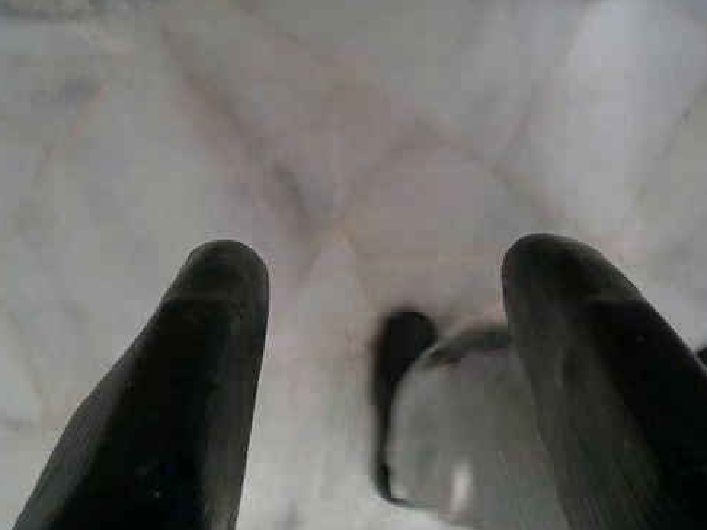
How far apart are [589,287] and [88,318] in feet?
2.10

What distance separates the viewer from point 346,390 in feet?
2.04

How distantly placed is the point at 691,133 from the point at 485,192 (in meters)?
0.22

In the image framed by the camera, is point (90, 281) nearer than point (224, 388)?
No

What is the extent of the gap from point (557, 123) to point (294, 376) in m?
0.38

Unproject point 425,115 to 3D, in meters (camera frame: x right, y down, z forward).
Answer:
(0.075, -0.155, 0.620)

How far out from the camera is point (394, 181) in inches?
24.47

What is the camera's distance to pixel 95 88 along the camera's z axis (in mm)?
631

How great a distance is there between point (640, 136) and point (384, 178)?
268 mm

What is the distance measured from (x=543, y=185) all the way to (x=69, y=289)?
0.51 meters

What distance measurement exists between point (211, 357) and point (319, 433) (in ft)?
1.91

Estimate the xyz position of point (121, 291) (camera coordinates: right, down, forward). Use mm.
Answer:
(-246, 28, 634)

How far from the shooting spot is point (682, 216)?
614 millimetres

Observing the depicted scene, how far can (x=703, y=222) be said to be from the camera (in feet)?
2.01

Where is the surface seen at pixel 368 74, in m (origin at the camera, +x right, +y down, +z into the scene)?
(0.016, -0.199, 0.621)

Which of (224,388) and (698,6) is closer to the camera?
(224,388)

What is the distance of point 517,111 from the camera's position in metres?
0.62

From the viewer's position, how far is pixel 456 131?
2.035ft

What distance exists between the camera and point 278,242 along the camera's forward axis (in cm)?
62.6

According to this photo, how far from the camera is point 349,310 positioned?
623 mm

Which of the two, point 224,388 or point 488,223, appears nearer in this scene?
point 224,388
